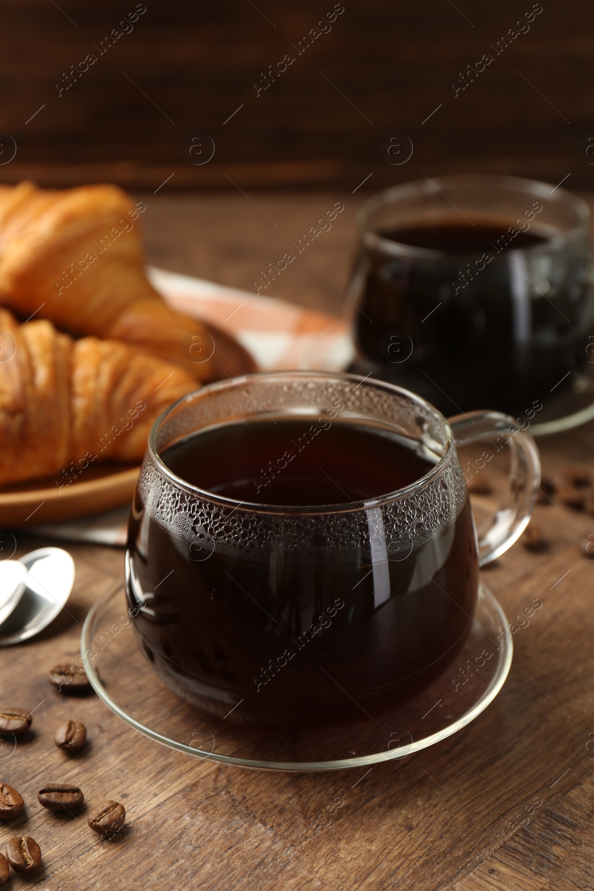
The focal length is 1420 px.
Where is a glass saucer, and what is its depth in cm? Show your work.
Location: (291, 745)
Opposite edges: (95, 691), (483, 706)
Apparent size = sqrt((483 - 95)^2 + (706 - 691)^2) = 388 px
Physical size: about 11.3 cm
Depth = focal length * physical size / apparent size = 1420 * 11.3 / 388 = 41.4 cm
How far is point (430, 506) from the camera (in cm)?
39.6
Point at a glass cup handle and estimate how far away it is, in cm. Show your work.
Location: (517, 477)
Opposite edges: (492, 413), (510, 546)
Apparent size = sqrt((510 - 492)^2 + (546 - 413)^2) = 134 px
Physical size: about 4.3 cm
Depth = focal length * physical size / apparent size = 1420 * 4.3 / 134 = 45.6 cm
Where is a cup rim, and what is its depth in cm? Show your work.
Location: (307, 507)
Opposite edges: (147, 451), (454, 448)
Apparent size = sqrt((454 - 147)^2 + (451 - 448)^2) = 307 px
Physical size: about 8.5 cm
Depth = focal length * physical size / apparent size = 1420 * 8.5 / 307 = 39.3 cm
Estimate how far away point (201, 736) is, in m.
0.407
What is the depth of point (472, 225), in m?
0.611
